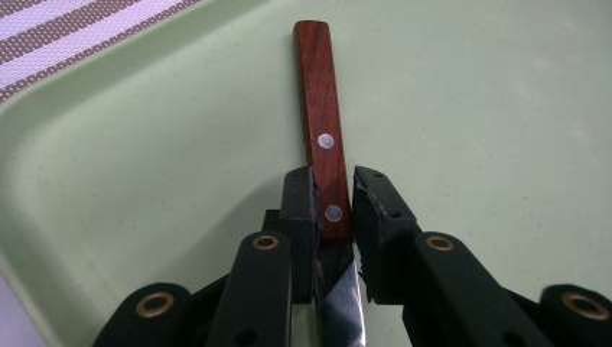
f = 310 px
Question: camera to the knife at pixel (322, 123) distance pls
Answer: Somewhere near 10.5 cm.

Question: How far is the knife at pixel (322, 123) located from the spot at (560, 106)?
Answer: It comes to 13.1 cm.

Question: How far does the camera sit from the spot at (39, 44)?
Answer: Roughly 12.7 cm from the viewpoint.

